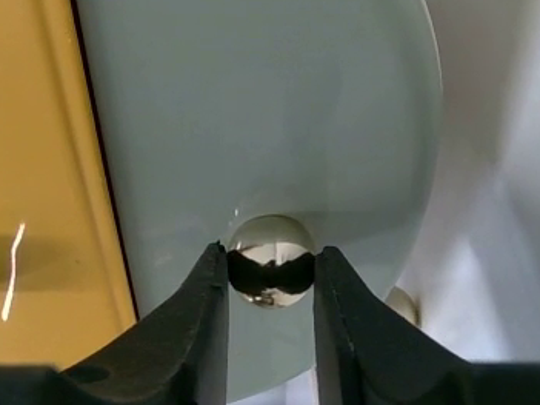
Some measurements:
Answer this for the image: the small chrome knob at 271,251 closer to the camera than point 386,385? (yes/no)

No.

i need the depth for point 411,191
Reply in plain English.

It's roughly 145 millimeters from the lens.

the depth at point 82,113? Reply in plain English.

I'd say 122 millimeters.

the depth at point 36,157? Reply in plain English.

It's 125 millimeters away.

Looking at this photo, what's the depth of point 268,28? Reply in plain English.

About 117 millimeters from the camera.

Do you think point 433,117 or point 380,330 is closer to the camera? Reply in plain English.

It's point 380,330.

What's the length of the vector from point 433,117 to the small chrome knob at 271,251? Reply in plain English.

Around 47 millimeters, point to point.

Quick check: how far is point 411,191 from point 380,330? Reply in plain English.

~60 millimeters

